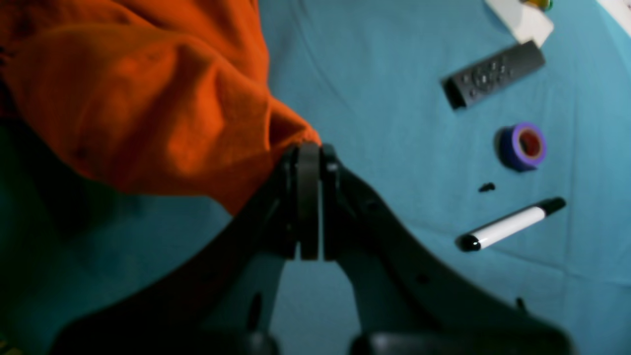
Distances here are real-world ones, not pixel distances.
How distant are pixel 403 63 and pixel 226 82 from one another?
22.9 centimetres

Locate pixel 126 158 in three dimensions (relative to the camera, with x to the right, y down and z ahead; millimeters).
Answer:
(-87, -9, 124)

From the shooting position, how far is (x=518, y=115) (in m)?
0.336

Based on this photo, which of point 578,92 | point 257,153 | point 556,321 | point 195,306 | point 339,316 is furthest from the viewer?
point 578,92

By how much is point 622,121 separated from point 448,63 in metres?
0.340

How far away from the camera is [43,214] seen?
177mm

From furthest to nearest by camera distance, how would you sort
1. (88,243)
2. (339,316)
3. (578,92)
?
(578,92)
(339,316)
(88,243)

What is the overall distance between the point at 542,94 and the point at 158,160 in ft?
1.487

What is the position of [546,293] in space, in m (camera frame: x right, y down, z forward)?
(0.267, 0.134, 0.309)

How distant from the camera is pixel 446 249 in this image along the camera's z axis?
10.80 inches

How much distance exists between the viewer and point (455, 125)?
0.302 metres

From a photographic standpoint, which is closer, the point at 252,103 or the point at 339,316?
the point at 252,103

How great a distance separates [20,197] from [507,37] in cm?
51.8

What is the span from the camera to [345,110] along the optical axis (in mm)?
261

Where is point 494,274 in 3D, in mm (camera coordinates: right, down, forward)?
(191, 104, 289)

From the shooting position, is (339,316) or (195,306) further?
(339,316)

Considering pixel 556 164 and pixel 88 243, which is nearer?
pixel 88 243

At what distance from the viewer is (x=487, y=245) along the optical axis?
278 mm

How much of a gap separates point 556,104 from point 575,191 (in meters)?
0.120

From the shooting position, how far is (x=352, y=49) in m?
0.273

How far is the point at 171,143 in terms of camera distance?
0.388 ft

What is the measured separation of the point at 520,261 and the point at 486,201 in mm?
80

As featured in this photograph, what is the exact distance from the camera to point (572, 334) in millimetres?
313
